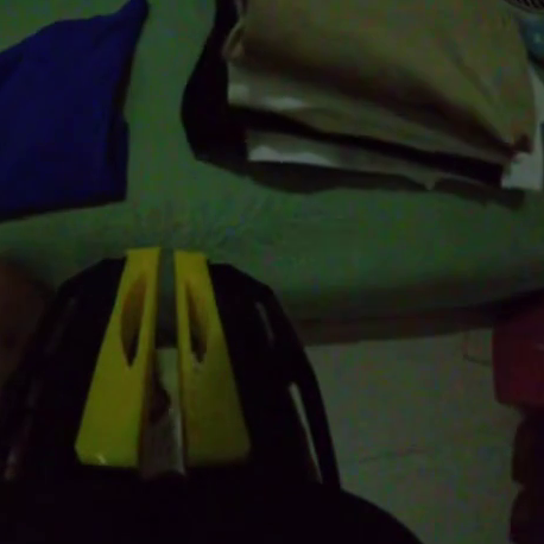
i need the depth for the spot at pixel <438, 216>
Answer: 32.8 cm.
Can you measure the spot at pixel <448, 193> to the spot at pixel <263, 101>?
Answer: 22.2 cm.
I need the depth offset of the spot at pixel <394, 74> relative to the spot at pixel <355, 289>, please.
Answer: -14.7 cm.
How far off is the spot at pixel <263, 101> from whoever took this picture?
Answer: 21.2 cm.
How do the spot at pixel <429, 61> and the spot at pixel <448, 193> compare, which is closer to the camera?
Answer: The spot at pixel <429, 61>.
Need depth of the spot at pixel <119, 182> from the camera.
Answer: 28.8 cm.
